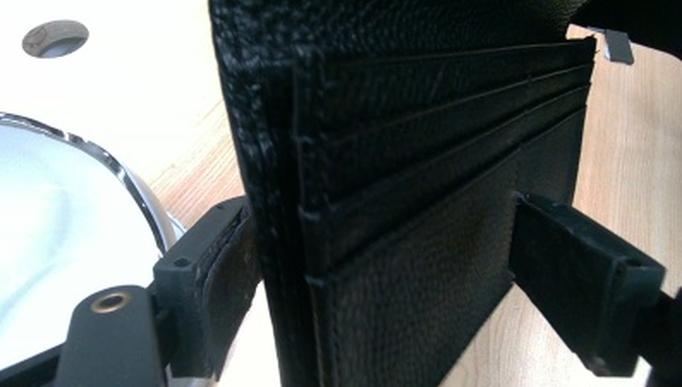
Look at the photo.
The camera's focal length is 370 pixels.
Prompt: More than 0.2 metres between the camera and the surface at column 531, row 289?
Response: no

Prompt: For this image, determine the depth of the surface at column 516, row 372. Answer in a sentence.
Response: From where the picture was taken, the surface at column 516, row 372 is about 0.196 metres away.

Prompt: Under 0.2 metres from the camera, the surface at column 602, row 370?
Response: yes

Prompt: Which has the larger depth value, the surface at column 164, row 184 or the surface at column 554, row 300? Answer in a sentence.
Response: Of the surface at column 164, row 184 and the surface at column 554, row 300, the one farther from the camera is the surface at column 164, row 184.

Prompt: What depth would a depth sensor at the camera report for the surface at column 605, row 367? Answer in a sentence.
Response: From the viewpoint of this photo, the surface at column 605, row 367 is 0.071 metres away.

Prompt: depth of the surface at column 591, row 245
Answer in a sentence.
Response: Judging by eye, the surface at column 591, row 245 is 0.073 metres from the camera.

